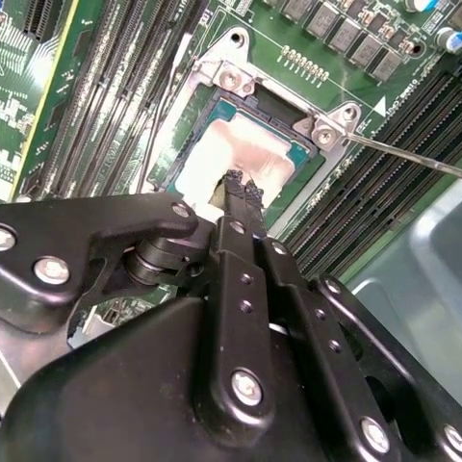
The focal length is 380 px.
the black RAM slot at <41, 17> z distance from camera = 136mm
